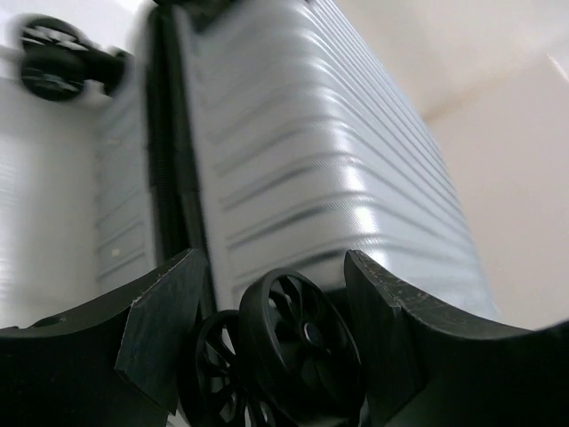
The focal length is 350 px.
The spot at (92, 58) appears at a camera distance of 273 millimetres.
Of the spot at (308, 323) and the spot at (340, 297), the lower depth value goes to the spot at (308, 323).
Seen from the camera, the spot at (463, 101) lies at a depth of 821 millimetres.
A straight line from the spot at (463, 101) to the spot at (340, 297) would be 843 millimetres long.
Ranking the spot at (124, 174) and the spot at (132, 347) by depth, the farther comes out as the spot at (124, 174).
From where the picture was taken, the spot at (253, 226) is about 173 millimetres away.
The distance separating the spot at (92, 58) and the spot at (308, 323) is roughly 277 millimetres.
